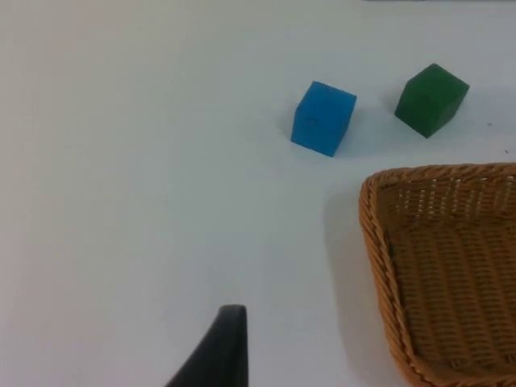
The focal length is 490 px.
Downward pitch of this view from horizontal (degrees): 55 degrees
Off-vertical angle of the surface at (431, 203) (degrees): 18 degrees
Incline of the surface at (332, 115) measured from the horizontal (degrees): 3 degrees
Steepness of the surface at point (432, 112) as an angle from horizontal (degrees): 88 degrees
